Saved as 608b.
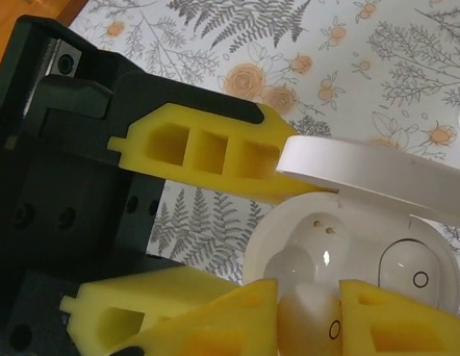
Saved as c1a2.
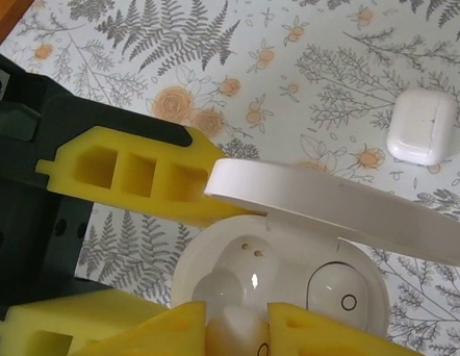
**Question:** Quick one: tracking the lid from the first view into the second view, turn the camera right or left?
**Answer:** left

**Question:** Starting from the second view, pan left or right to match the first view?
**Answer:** left

